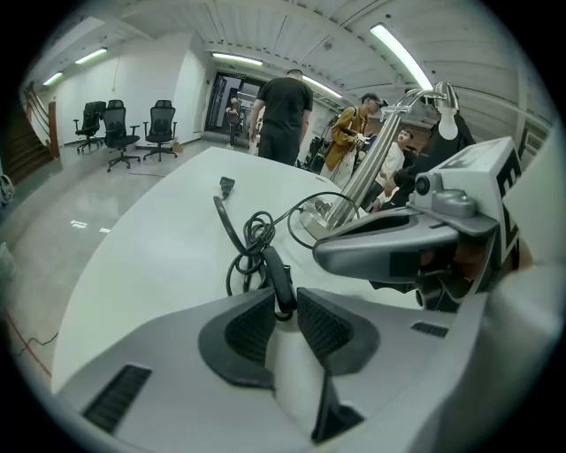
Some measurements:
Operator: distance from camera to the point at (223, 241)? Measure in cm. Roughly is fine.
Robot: The range from the camera to the point at (223, 241) is 15 centimetres.
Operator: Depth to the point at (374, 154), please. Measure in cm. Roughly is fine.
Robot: Looking through the camera, the point at (374, 154) is about 17 centimetres away.
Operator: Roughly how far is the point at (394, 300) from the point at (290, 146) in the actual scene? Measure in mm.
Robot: Between the point at (394, 300) and the point at (290, 146), the distance is 1303 millimetres.
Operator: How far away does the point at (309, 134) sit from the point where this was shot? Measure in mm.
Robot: Relative to the camera, the point at (309, 134) sits at a depth of 3894 millimetres.
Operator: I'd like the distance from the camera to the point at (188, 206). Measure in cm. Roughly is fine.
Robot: The point at (188, 206) is at a depth of 17 centimetres.
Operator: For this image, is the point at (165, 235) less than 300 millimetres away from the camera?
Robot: yep
